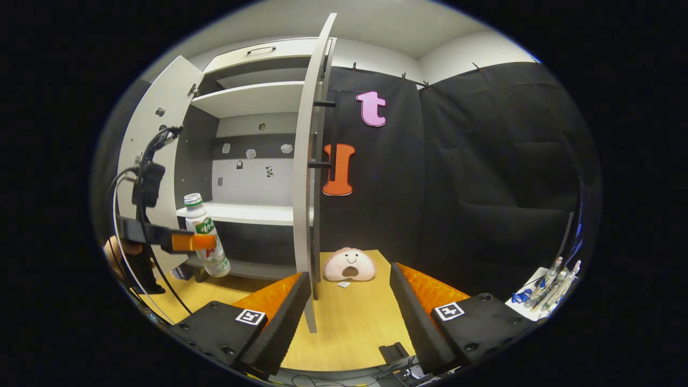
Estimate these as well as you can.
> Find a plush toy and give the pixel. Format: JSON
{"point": [349, 265]}
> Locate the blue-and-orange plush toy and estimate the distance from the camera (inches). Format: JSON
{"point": null, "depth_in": null}
